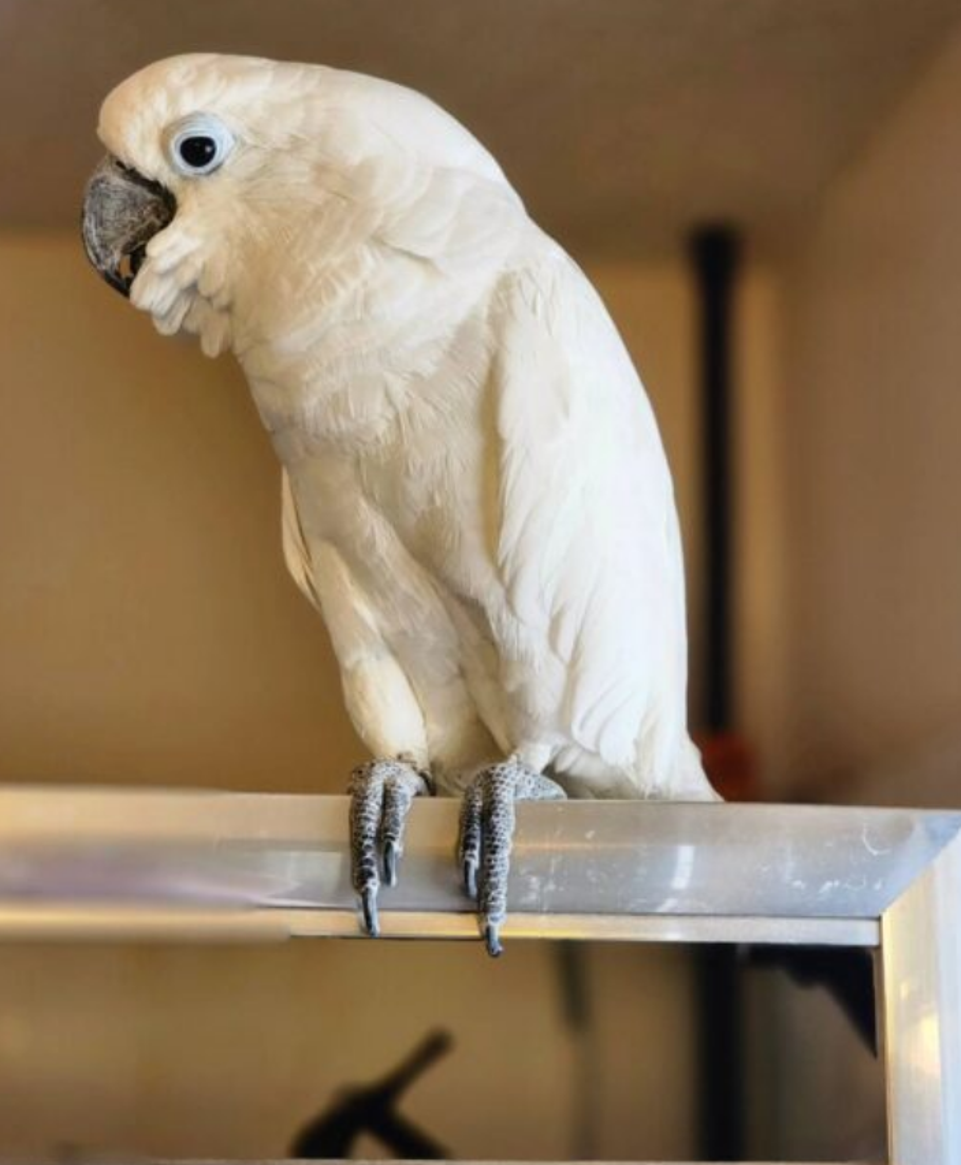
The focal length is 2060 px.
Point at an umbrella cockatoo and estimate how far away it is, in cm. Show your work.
Pixel: (418, 438)
Edge pixels: (213, 55), (596, 793)
Size in pixels = sqrt((596 - 213)^2 + (793 - 55)^2) = 831 px
Real size ≈ 30.0 cm
Distance = focal length * real size / size in pixels = 2060 * 30.0 / 831 = 74.4 cm
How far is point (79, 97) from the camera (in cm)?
99.9
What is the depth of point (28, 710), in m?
1.038
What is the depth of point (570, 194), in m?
1.068
